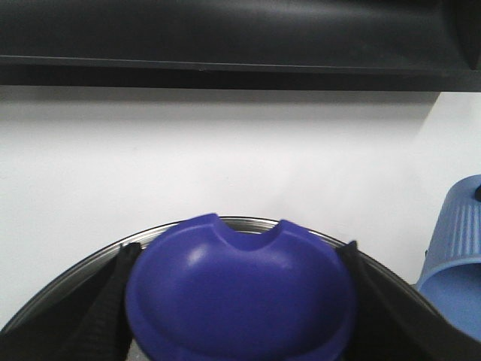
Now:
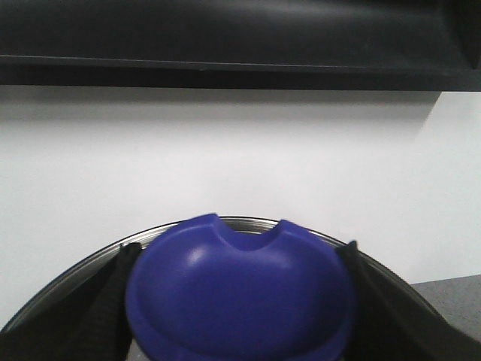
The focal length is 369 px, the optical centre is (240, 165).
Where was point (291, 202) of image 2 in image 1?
[291, 202]
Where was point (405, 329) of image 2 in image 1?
on the gripper
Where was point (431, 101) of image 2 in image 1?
[430, 102]
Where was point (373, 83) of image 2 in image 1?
[372, 83]
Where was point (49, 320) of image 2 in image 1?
on the gripper
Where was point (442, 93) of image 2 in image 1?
[441, 93]
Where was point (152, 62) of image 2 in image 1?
[152, 62]
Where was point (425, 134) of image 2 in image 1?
[424, 134]
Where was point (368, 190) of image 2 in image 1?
[367, 190]
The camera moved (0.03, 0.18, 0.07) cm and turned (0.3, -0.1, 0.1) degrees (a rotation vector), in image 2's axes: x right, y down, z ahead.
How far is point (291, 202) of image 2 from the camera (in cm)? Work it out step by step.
Match in image 1: (291, 202)
Lens distortion: small
Corrected for the turn = (291, 202) rotated by (-0.3, 0.1, -0.1) degrees = (292, 204)
Shift in y = 204 - 202 = 2 px, too small to triangulate
Depth by eye ≈ 46.6 cm
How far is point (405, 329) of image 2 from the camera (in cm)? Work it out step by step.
Match in image 1: it moves with the camera, so can't triangulate
Depth by eye ≈ 6.9 cm
